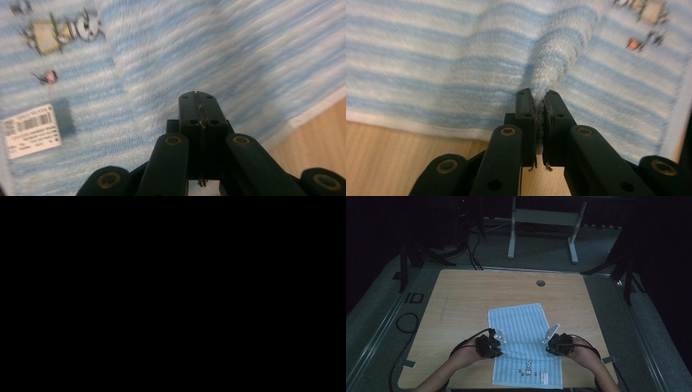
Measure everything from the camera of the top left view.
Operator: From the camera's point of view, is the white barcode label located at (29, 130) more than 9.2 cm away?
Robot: yes
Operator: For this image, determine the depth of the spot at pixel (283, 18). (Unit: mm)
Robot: about 143 mm
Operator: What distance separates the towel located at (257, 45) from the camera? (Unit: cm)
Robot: about 14 cm
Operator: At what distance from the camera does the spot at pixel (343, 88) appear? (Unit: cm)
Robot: about 14 cm
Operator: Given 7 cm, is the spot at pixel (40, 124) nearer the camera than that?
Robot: no
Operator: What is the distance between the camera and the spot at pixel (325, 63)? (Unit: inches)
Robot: about 6 in
